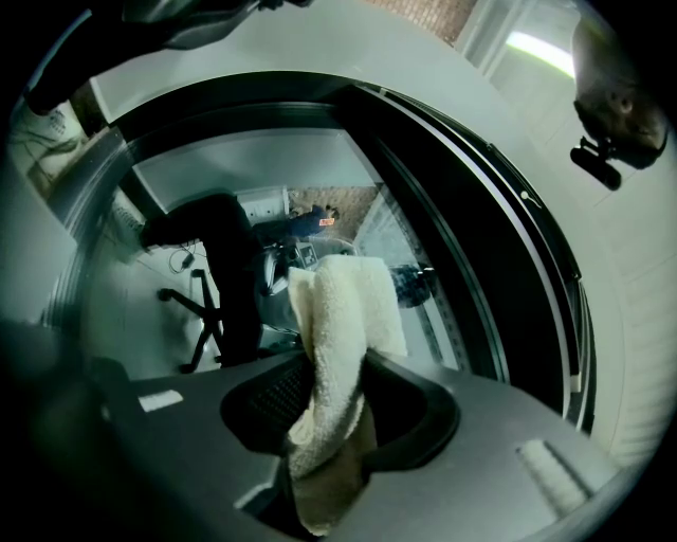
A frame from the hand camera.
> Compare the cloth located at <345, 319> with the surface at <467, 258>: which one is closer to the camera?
cloth located at <345, 319>
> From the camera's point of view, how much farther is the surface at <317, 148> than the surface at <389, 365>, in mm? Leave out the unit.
464
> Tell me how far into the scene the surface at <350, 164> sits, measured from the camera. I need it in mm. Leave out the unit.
644
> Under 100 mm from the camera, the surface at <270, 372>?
yes
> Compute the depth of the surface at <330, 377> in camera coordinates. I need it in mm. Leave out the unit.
77
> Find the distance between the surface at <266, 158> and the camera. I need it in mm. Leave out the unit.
506
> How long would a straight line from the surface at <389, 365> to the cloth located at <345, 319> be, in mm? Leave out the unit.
34
